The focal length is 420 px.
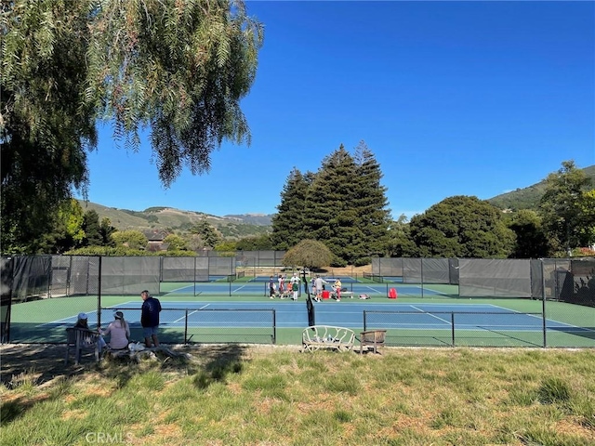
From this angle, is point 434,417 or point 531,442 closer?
point 531,442

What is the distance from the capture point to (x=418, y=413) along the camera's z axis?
5.71 metres

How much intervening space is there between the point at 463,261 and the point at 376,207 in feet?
139

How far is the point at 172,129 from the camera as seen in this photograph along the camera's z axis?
5582 millimetres

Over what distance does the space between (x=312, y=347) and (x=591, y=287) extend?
19.0 metres

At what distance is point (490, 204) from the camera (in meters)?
59.0

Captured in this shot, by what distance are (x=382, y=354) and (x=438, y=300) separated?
55.9ft

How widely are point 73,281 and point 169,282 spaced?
12176 millimetres

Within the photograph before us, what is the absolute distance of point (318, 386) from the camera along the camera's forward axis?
275 inches

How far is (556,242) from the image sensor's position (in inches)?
2377

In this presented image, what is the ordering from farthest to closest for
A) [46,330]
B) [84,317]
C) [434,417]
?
[46,330] → [84,317] → [434,417]

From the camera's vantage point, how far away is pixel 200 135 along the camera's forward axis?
5.97 meters

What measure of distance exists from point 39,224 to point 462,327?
1430cm

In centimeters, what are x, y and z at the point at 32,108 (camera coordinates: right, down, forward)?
(-346, -150, 542)

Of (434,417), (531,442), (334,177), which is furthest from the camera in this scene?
(334,177)

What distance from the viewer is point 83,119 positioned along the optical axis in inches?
233

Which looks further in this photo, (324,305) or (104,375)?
(324,305)

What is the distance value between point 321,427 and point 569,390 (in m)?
4.09

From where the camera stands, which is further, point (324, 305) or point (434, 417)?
point (324, 305)

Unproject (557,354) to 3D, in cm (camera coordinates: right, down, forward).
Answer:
(633, 321, 1014)

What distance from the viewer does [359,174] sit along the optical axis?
234 feet

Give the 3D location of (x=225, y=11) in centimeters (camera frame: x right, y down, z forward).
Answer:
(-94, -277, 544)

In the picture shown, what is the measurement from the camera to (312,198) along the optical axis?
2667 inches
